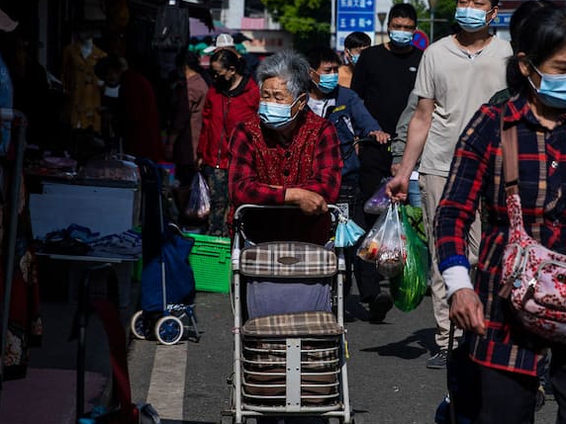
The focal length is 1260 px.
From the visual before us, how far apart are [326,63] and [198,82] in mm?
6169

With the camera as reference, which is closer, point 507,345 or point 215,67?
point 507,345

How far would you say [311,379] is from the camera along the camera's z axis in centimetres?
562

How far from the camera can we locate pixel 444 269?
3.98 metres

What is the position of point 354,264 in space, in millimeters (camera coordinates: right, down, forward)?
(529, 387, 9291)

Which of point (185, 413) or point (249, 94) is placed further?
point (249, 94)

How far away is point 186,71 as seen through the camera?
1588cm

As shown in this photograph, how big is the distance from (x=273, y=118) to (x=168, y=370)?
7.16 feet

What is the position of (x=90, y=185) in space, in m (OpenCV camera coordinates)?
(-1.44, -0.20, 9.40)

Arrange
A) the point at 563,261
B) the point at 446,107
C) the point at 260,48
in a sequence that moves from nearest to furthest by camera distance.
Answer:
the point at 563,261
the point at 446,107
the point at 260,48

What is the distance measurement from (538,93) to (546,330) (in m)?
0.75

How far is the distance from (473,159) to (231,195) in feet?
6.52

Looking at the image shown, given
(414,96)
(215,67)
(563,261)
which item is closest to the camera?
(563,261)

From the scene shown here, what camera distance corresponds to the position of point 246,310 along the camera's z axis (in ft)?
19.3

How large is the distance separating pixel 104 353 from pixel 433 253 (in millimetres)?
2083

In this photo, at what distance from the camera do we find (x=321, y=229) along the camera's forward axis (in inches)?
238

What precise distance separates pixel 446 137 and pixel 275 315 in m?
1.79

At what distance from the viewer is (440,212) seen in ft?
13.5

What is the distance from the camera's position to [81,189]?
9390 mm

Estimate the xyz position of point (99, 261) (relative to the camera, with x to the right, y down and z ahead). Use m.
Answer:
(-1.31, 0.35, 9.00)

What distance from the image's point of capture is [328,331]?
18.3ft

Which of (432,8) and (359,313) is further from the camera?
(432,8)

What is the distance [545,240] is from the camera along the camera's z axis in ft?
13.0
